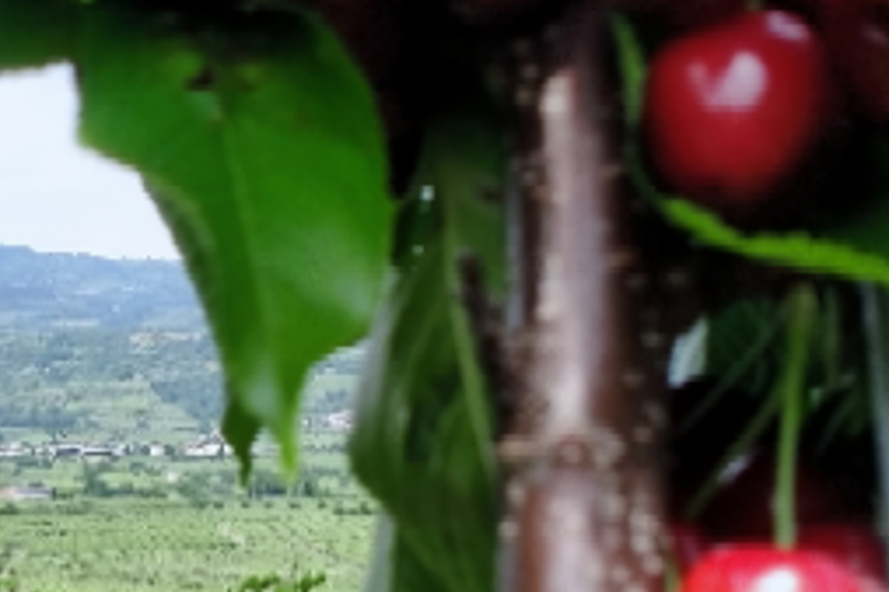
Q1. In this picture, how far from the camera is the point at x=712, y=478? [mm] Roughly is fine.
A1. That's 342 mm.

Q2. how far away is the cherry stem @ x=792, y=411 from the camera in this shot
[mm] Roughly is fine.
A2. Close to 320 mm.

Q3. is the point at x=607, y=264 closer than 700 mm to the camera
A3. yep

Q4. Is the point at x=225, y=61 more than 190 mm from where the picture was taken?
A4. yep

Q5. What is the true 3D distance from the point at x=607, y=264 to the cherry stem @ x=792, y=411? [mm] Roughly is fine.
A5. My estimate is 26 mm.

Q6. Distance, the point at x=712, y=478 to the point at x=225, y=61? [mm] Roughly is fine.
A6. Straight line: 75 mm.

